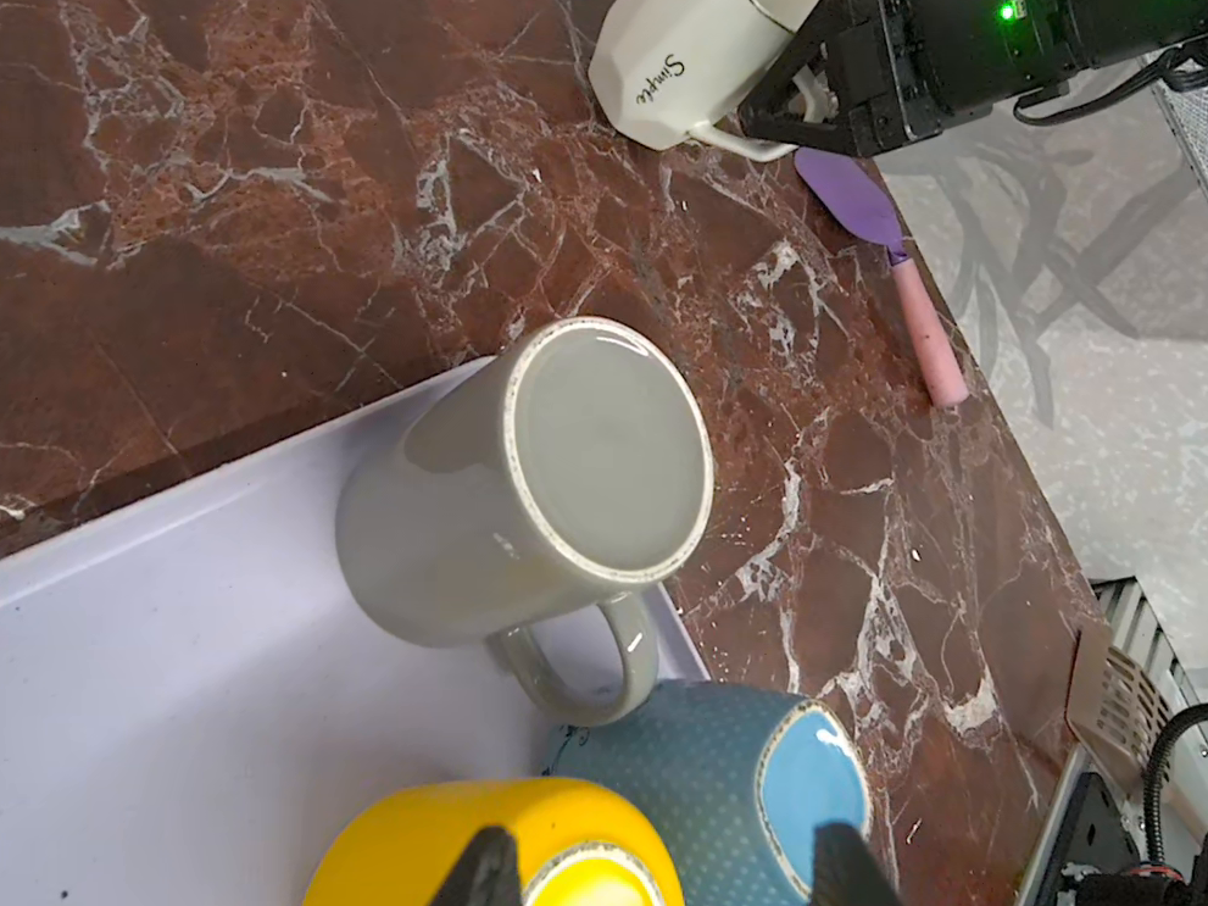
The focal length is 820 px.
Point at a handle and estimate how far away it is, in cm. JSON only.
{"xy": [935, 357], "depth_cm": 58.0}
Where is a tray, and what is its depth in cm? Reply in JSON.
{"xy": [1, 820], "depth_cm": 21.3}
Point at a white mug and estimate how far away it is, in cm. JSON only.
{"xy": [716, 1], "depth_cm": 37.2}
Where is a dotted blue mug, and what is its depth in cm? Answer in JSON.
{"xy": [731, 763], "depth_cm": 25.3}
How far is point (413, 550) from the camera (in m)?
0.25
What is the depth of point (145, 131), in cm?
29.4
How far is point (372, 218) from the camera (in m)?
0.34
